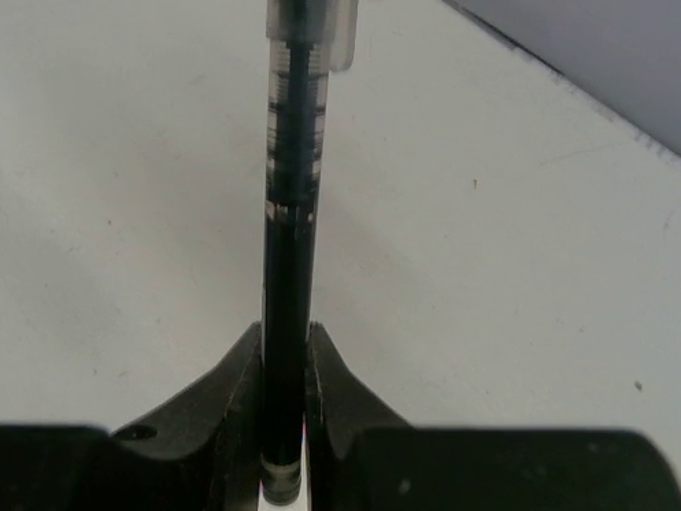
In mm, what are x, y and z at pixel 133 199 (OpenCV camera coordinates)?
(-168, -46, 429)

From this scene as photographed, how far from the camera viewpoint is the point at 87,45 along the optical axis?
0.506 m

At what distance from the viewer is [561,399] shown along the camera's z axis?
1.296 feet

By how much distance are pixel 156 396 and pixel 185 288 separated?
0.083 m

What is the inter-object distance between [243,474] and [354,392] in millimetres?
24

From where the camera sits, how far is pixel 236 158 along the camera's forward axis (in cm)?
46.2

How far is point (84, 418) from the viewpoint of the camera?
1.117 ft

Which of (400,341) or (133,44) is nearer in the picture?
(400,341)

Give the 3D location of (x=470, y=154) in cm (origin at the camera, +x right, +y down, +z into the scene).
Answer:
(11.8, -9.2, 50.1)

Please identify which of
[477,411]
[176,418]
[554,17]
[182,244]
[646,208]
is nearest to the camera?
[176,418]

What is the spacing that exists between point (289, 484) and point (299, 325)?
0.041 metres

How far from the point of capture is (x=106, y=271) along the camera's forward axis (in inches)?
15.51

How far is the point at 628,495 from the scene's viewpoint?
0.108 feet

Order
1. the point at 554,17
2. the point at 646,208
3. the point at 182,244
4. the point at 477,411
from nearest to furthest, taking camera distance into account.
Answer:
1. the point at 477,411
2. the point at 182,244
3. the point at 646,208
4. the point at 554,17

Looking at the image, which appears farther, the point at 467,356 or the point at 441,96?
the point at 441,96

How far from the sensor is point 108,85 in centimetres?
48.4

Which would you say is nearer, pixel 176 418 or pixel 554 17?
pixel 176 418

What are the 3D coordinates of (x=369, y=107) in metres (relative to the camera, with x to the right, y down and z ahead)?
(0.026, -0.139, 0.513)

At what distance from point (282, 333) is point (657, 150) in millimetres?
553

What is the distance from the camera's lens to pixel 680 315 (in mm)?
446

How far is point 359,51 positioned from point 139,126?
23.2cm

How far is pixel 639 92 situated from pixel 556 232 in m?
0.197

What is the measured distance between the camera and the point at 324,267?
1.382 ft
